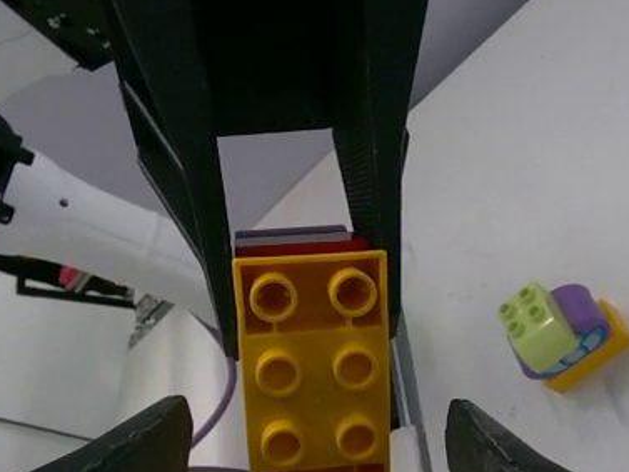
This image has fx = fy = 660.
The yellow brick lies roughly 0.01 meters from the fingertips.
